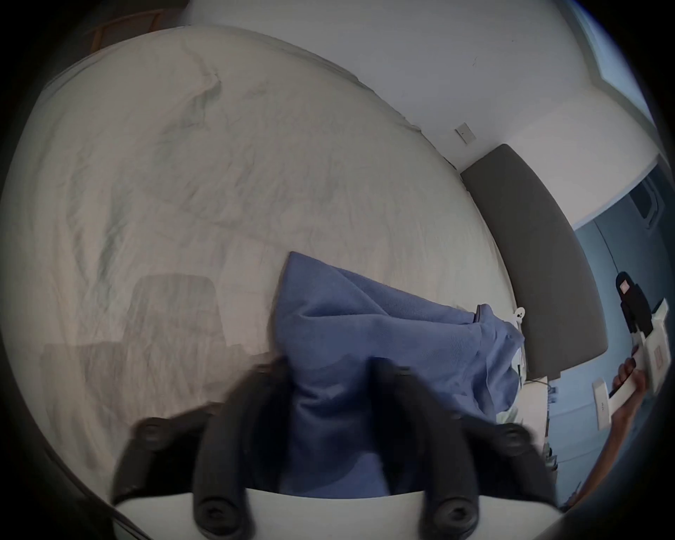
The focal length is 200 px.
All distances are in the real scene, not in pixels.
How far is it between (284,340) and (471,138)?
1693 mm

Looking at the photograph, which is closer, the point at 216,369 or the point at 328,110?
the point at 216,369

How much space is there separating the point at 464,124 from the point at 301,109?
4.601ft

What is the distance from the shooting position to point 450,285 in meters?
0.27

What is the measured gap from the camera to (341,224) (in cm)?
17.4

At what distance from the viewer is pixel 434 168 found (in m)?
0.62

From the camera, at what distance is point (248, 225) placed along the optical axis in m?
0.12

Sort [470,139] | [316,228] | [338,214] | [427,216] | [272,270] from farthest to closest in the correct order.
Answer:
1. [470,139]
2. [427,216]
3. [338,214]
4. [316,228]
5. [272,270]

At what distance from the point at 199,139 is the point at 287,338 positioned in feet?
0.55

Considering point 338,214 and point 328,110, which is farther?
point 328,110

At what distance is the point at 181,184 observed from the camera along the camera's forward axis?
97mm

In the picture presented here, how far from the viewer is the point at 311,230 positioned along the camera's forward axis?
0.15 m

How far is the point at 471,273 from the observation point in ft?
1.22

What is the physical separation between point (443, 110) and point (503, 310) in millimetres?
1240

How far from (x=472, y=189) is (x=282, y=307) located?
5.207 ft

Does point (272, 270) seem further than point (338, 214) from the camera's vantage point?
No

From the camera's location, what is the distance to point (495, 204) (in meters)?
0.99

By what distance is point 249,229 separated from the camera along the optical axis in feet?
0.39

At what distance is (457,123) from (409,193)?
1.28m

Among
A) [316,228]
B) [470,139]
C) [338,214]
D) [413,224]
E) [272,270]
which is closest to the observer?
[272,270]

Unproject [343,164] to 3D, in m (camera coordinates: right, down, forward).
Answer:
(0.007, -0.130, 0.221)

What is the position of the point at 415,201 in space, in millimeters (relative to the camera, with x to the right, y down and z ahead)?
(130, -117, 309)

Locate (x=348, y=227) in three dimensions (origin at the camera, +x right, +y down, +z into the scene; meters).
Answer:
(0.010, -0.040, 0.177)
